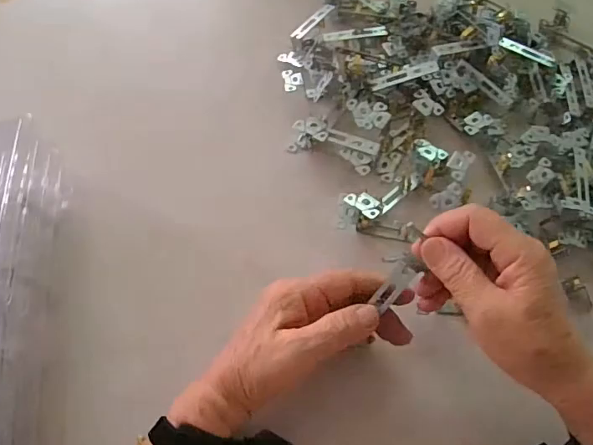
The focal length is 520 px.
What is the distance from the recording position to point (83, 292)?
0.452 metres

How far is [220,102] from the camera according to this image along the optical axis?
1.703 feet

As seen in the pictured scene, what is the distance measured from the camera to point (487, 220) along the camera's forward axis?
1.014ft

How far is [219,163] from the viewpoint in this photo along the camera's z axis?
0.493 m

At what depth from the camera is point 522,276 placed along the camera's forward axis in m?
0.290

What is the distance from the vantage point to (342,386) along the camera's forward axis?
382 mm

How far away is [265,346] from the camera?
0.321 m

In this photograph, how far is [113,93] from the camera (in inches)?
21.10

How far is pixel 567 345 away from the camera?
268 mm
